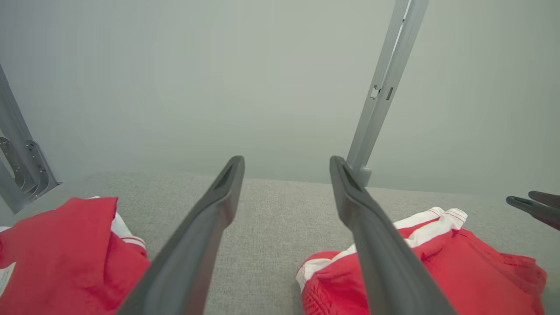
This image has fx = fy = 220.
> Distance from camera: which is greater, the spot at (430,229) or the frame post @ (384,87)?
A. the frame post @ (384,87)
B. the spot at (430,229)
A. the frame post @ (384,87)
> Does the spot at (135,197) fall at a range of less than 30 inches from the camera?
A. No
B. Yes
B. Yes
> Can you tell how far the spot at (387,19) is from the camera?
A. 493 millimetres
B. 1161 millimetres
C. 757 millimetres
A. 493 millimetres
